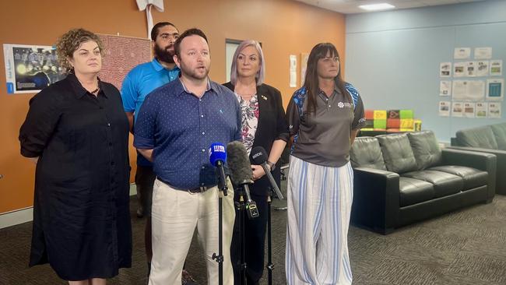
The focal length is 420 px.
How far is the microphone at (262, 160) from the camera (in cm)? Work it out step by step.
Edges: (259, 146), (279, 199)
True size parallel to the image plane: about 25.7 cm
Size in pixels = sqrt((279 - 259)^2 + (199 - 146)^2) = 57 px
Distance from the camera = focal length * true size / size in pixels = 420 * 25.7 / 57 = 189.4 cm
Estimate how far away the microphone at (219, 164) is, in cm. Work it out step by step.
Edges: (223, 144), (223, 195)
True size parallel to the image plane: about 20.2 cm
Size in pixels = 195 - 144 = 51 px
Distance from the camera = focal length * true size / size in pixels = 420 * 20.2 / 51 = 166.4 cm
